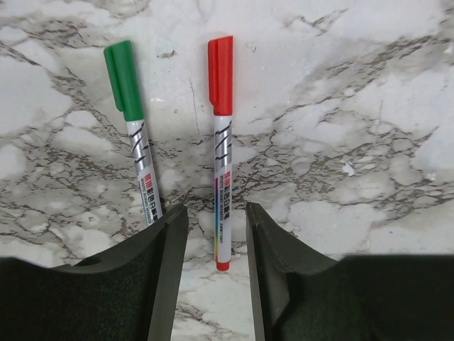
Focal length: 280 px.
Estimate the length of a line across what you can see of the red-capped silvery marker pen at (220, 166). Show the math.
Physical size ≈ 13.7 cm
Opposite edges: (220, 38), (220, 270)
Size in the image = 270 − 38 = 232 px
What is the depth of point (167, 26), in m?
0.15
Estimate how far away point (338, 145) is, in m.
0.17
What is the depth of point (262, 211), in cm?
12.7
